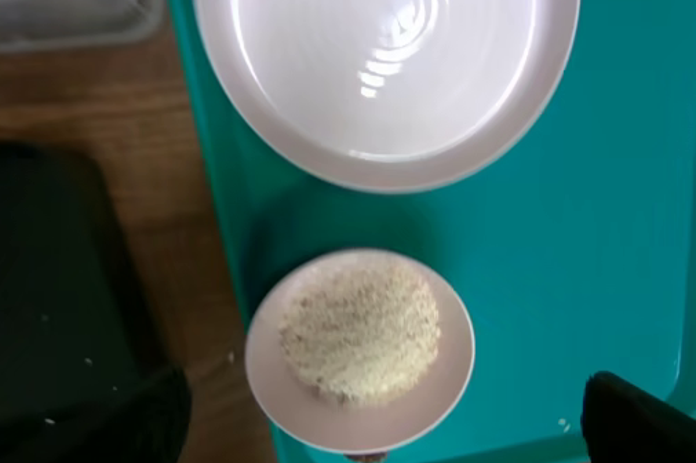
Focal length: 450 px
For the TCP to aim directly at the white plate near column 389, row 77, the required in-plane correction is zero centimetres right and four centimetres up.
Measured at the fingertips, my distance to the teal tray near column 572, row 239 is twenty-two centimetres.
Along where the gripper points, the separation between its tips and the white plate near column 389, row 77 is eighteen centimetres.
